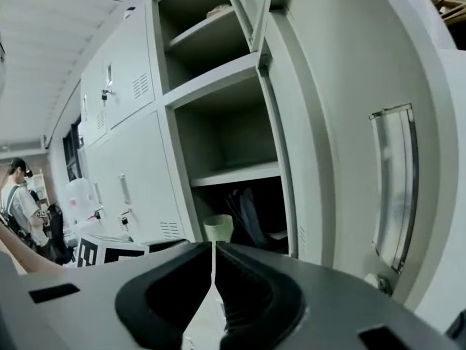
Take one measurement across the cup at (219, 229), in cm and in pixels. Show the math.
Physical size ≈ 7.5 cm
Edge pixels: (205, 233), (233, 226)
Size in the image = √((233 − 205)² + (233 − 226)²) = 29 px
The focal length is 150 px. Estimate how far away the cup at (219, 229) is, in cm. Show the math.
Depth = focal length × physical size ÷ size in the image = 150 × 7.5 ÷ 29 = 38.8 cm
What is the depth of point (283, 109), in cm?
22.5
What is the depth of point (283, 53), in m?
0.133
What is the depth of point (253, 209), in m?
0.330
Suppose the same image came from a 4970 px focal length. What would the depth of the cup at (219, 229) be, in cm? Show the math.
Depth = focal length × physical size ÷ size in the image = 4970 × 7.5 ÷ 29 = 1285.3 cm
